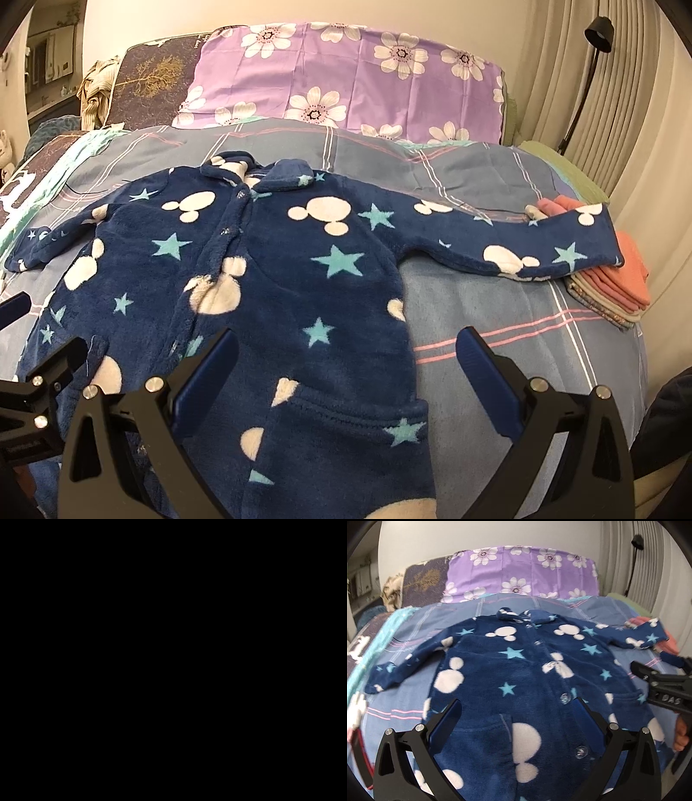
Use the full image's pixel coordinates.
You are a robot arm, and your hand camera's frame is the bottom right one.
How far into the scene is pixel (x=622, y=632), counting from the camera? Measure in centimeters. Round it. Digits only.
37
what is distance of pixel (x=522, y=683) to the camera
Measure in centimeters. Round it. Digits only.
21
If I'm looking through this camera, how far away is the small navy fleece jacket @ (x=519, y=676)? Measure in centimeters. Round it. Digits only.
23
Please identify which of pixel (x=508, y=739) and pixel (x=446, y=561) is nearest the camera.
pixel (x=508, y=739)
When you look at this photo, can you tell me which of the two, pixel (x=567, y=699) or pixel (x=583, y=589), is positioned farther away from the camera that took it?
pixel (x=583, y=589)
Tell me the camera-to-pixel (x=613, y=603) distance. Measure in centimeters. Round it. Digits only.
69
